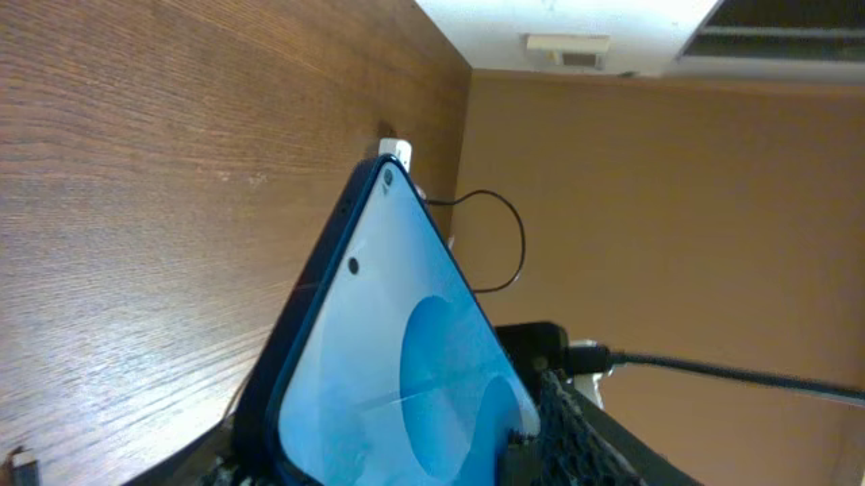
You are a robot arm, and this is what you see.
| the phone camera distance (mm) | 93 |
